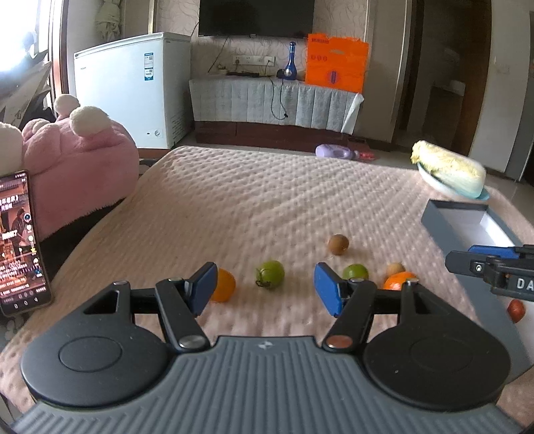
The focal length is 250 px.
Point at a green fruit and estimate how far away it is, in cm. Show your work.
Location: (269, 274)
Endpoints: (270, 260), (270, 288)
Apparent span = 288 - 260 = 28 px
True span ≈ 2.7 cm
Distance from the camera = focal length × true span / apparent span = 250 × 2.7 / 28 = 24.1 cm
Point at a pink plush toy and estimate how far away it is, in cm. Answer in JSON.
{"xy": [80, 160], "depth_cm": 25.0}
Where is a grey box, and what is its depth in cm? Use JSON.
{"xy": [451, 237], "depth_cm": 27.1}
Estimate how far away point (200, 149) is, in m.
0.53
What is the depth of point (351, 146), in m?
1.82
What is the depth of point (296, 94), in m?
1.55
